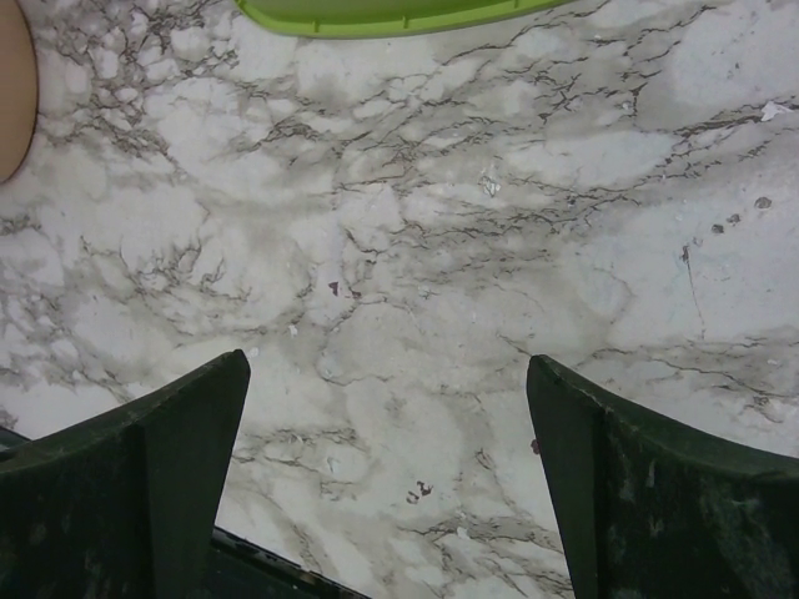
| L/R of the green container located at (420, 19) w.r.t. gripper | right |
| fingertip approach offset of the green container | 0.203 m |
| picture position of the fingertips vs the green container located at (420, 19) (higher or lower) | lower |
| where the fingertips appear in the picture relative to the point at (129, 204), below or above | below |
